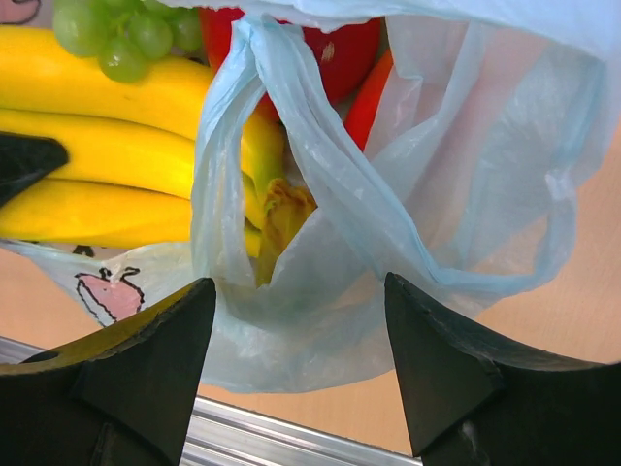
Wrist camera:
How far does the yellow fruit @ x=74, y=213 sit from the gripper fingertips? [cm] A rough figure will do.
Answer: around 12 centimeters
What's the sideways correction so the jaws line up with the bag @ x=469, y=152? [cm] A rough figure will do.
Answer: 8 centimeters right
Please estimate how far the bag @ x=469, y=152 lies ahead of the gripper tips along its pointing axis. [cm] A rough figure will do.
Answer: around 6 centimeters
